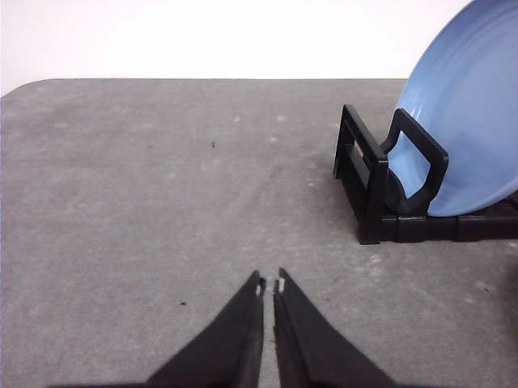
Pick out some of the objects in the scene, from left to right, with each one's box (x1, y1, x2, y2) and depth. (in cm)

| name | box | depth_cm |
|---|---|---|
| black dish rack | [333, 104, 518, 244] | 29.7 |
| blue plate | [388, 0, 518, 217] | 34.7 |

